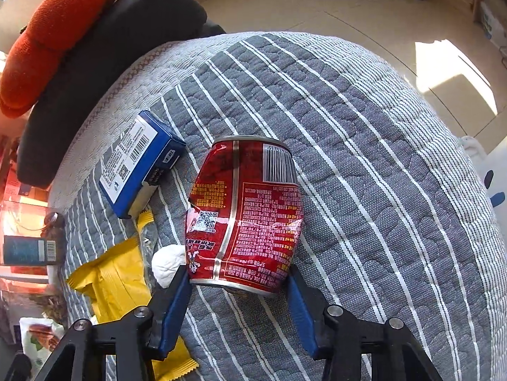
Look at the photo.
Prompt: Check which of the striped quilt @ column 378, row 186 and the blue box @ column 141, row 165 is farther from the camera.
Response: blue box

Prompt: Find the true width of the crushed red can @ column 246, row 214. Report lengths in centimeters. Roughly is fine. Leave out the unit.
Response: 6

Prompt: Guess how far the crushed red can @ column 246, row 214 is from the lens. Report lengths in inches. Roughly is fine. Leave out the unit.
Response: 4

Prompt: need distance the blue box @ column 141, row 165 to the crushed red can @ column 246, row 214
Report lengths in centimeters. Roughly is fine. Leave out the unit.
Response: 12

